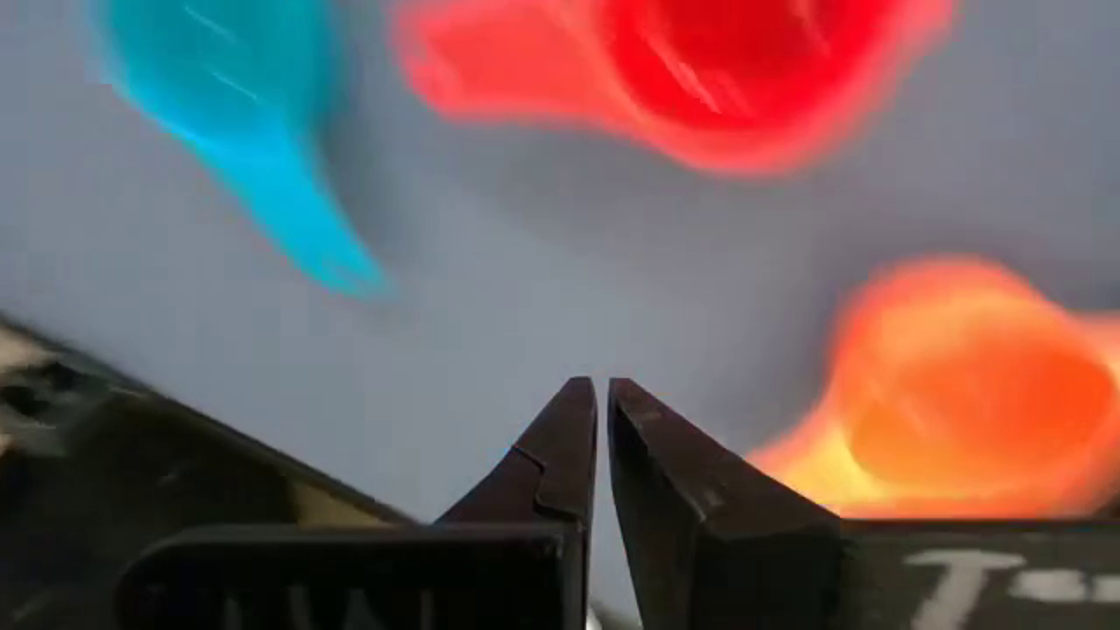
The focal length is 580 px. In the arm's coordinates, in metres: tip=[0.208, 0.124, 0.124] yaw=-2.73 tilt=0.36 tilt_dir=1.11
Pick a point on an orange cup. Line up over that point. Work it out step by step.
Orange cup: pixel (954, 394)
Where the gripper would land: (678, 173)
Offset right in the picture ≈ 0.107 m
Offset up in the picture ≈ -0.057 m
Picture right, in the arm's axes = (cos(yaw), sin(yaw)) = (cos(-2.73), sin(-2.73)) = (-0.916, -0.400)
Picture up, in the arm's axes = (-sin(yaw), cos(yaw)) = (0.400, -0.916)
Move = offset right × picture right + offset up × picture up = 0.107 × (-0.916, -0.400) + (-0.057) × (0.400, -0.916) = (-0.121, 0.009) m
Goal = tip + move = (0.208, 0.124) + (-0.121, 0.009) = (0.087, 0.133) m
Distance to move = √((-0.121)² + 0.009²) = 0.121 m
Lined up before moving (within 0.02 m)? 0.121 ≥ 0.02, so no
